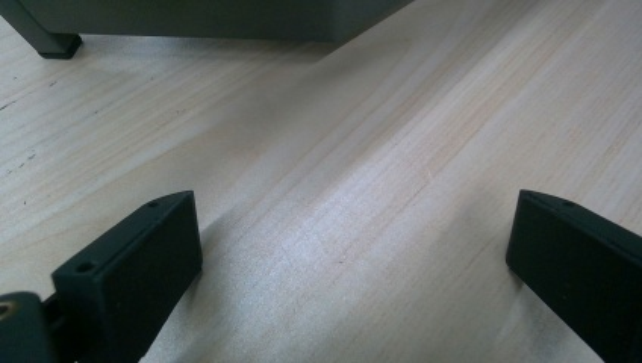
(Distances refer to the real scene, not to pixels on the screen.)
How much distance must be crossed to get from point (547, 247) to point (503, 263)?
0.101 ft

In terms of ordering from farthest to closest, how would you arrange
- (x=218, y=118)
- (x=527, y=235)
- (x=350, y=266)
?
(x=218, y=118), (x=350, y=266), (x=527, y=235)

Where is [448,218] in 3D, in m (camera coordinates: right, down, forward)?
(0.041, 0.012, 0.106)

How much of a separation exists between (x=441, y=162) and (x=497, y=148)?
22 millimetres

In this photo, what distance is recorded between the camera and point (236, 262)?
0.100m

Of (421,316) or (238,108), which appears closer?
(421,316)

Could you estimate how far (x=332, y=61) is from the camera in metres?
0.141

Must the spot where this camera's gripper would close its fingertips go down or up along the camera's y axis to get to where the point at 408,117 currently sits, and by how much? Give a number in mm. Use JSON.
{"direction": "up", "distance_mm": 32}

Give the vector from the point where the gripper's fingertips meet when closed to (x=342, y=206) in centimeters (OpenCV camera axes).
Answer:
(-0.2, 0.1, -0.5)

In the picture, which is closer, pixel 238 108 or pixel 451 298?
pixel 451 298

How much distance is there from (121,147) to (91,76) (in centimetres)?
4.3

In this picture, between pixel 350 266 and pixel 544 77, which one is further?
pixel 544 77

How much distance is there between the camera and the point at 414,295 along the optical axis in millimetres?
95

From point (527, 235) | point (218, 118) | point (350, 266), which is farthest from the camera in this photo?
point (218, 118)

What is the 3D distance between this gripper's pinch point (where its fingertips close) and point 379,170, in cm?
1.6

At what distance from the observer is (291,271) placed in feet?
0.323

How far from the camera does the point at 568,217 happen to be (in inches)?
2.58

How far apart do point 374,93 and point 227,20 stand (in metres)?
0.061

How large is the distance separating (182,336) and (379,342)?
53 mm

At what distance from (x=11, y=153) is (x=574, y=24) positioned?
24.1 cm

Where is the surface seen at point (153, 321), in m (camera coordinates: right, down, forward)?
(-0.035, 0.029, 0.069)

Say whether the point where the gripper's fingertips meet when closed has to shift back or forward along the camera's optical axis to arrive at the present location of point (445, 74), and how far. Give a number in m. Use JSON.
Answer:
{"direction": "forward", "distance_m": 0.023}

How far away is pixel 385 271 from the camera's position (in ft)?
0.322

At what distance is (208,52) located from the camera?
0.473 feet

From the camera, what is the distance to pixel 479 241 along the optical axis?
0.337ft

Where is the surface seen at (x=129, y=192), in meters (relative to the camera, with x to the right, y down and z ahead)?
(-0.065, 0.004, 0.111)

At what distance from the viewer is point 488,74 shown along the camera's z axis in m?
0.137
